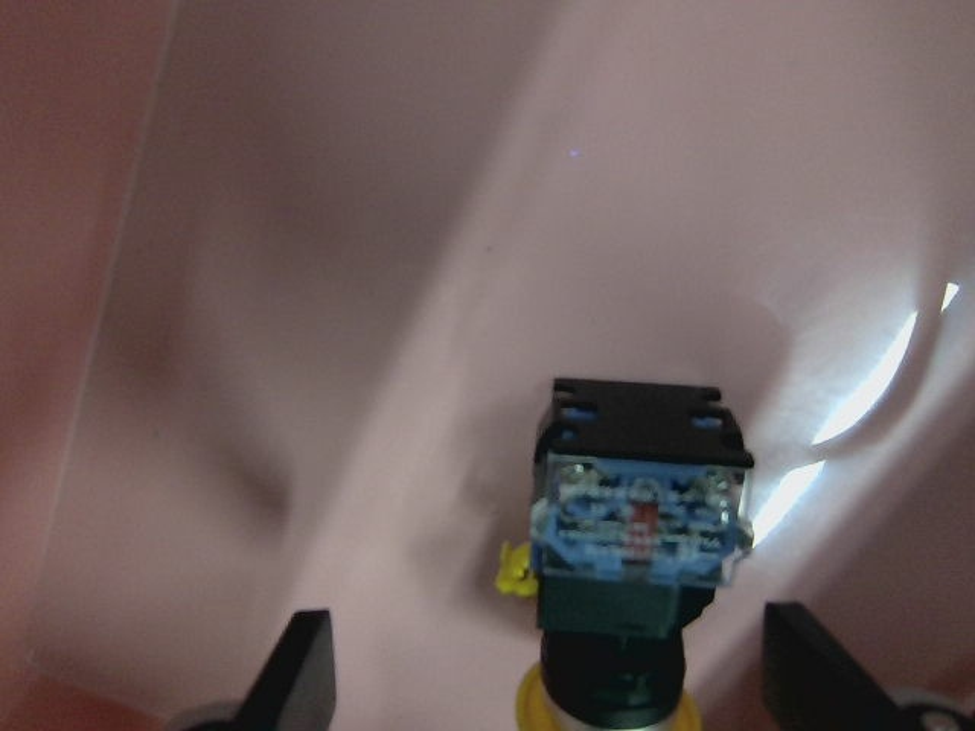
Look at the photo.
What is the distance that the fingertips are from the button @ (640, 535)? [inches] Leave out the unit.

2.1

